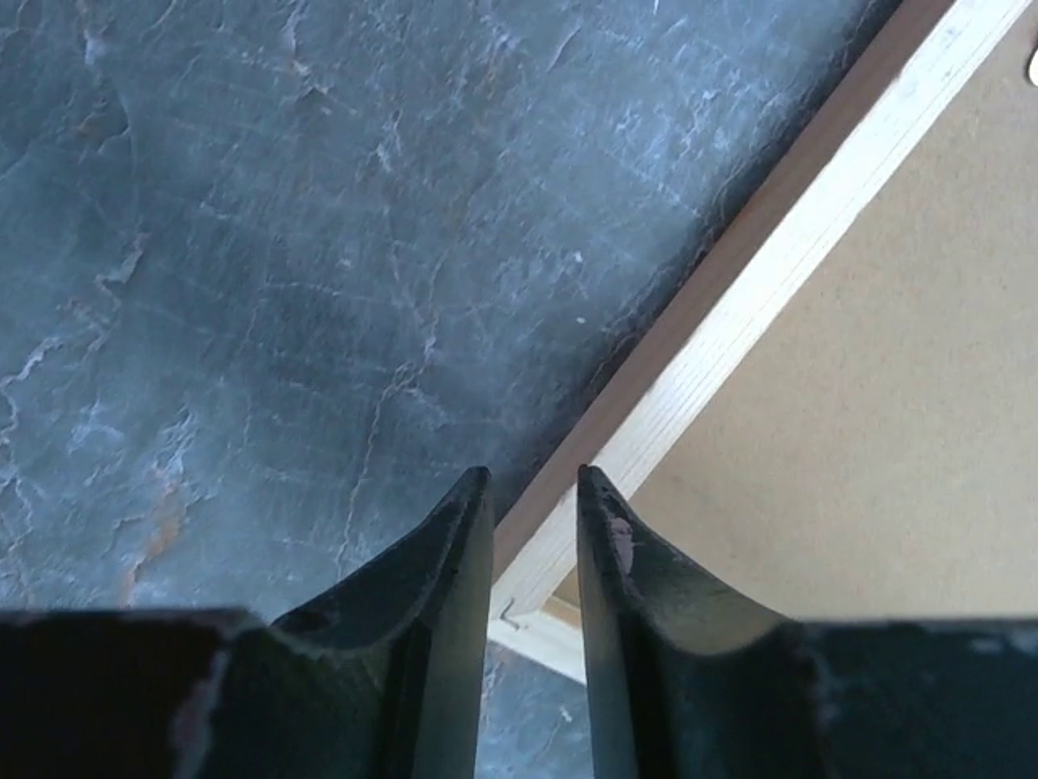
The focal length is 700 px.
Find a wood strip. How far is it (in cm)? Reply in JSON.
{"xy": [928, 49], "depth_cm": 14.7}
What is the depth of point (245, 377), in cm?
16.6
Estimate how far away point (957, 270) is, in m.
0.19
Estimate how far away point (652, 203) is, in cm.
16.8
